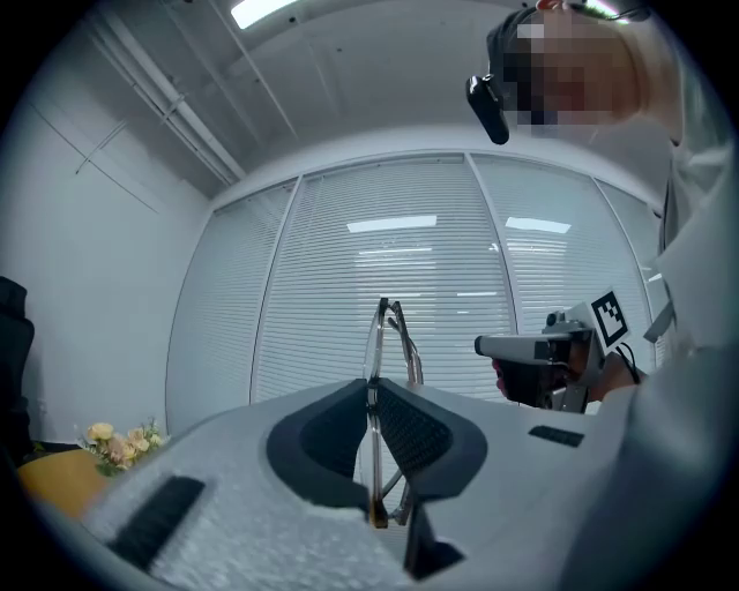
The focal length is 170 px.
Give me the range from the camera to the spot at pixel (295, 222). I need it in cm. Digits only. 93.1
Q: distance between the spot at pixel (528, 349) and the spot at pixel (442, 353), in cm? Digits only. 47.7
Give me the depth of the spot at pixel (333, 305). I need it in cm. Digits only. 71.6
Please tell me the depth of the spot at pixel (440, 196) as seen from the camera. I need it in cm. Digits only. 77.9
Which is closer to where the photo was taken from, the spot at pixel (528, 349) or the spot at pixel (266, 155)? spot at pixel (528, 349)
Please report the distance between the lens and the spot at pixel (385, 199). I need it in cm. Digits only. 84.4
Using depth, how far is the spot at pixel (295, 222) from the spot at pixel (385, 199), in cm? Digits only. 53.1
